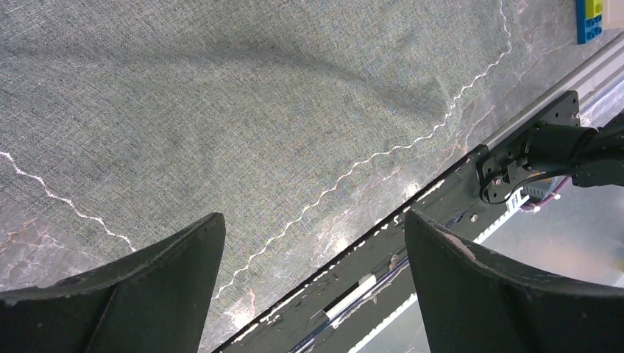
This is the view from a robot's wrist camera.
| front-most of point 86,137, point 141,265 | point 141,265 |
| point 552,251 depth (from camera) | 53.0 centimeters |
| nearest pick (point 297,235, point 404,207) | point 297,235 |
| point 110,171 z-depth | 23.0 centimeters |
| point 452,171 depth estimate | 38.4 centimeters |
